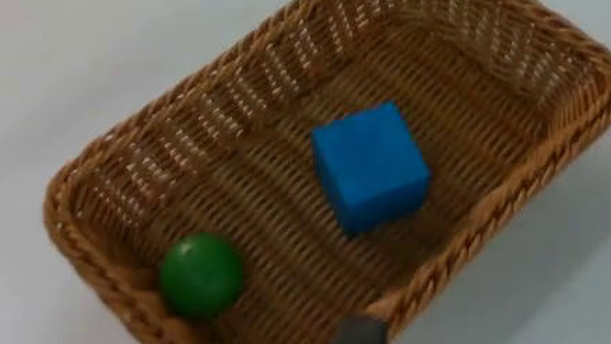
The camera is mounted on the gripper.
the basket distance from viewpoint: 0.476 meters
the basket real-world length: 0.297 meters
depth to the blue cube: 0.481 meters
